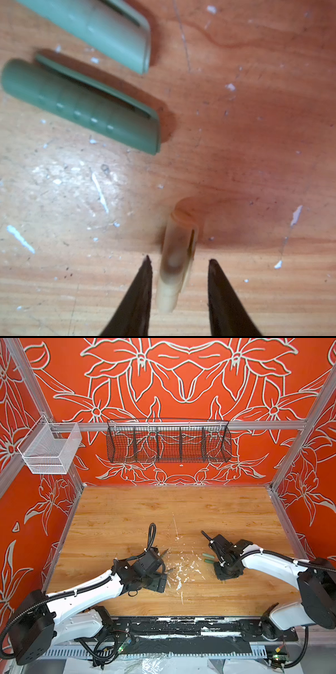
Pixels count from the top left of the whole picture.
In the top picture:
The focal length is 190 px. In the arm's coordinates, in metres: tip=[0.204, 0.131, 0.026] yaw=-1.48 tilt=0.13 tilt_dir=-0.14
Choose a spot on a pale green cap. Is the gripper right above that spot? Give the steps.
Pale green cap: pixel (104, 28)
Going straight down, the gripper lands at: (177, 249)
Error right in the image ≈ -0.024 m
Error up in the image ≈ 0.098 m
Image right, in the arm's axes = (cos(yaw), sin(yaw)) = (cos(-1.48), sin(-1.48)) = (0.091, -0.996)
Image up, in the arm's axes = (-sin(yaw), cos(yaw)) = (0.996, 0.091)
Move = error right × image right + error up × image up = -0.024 × (0.091, -0.996) + 0.098 × (0.996, 0.091) = (0.095, 0.033) m
Target = tip + move = (0.204, 0.131) + (0.095, 0.033) = (0.299, 0.164) m
Length of the move = √(0.095² + 0.033²) = 0.101 m
Lined up (within 0.02 m)? 0.101 ≥ 0.02, so no
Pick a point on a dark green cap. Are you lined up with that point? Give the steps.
Dark green cap: pixel (80, 107)
Going straight down, the gripper lands at: (177, 249)
Error right in the image ≈ -0.035 m
Error up in the image ≈ 0.075 m
Image right, in the arm's axes = (cos(yaw), sin(yaw)) = (cos(-1.48), sin(-1.48)) = (0.091, -0.996)
Image up, in the arm's axes = (-sin(yaw), cos(yaw)) = (0.996, 0.091)
Move = error right × image right + error up × image up = -0.035 × (0.091, -0.996) + 0.075 × (0.996, 0.091) = (0.072, 0.042) m
Target = tip + move = (0.204, 0.131) + (0.072, 0.042) = (0.276, 0.173) m
Length of the move = √(0.072² + 0.042²) = 0.083 m
Lined up (within 0.02 m)? 0.083 ≥ 0.02, so no
